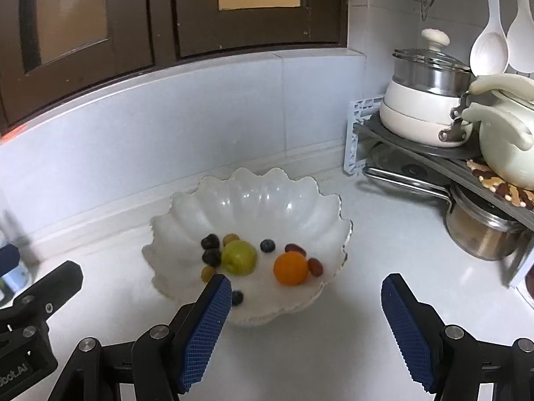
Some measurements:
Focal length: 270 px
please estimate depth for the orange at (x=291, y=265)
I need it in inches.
13.1 inches.
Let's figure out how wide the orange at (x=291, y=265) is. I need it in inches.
1.7 inches.
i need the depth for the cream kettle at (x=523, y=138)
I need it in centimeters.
22.6 centimeters.
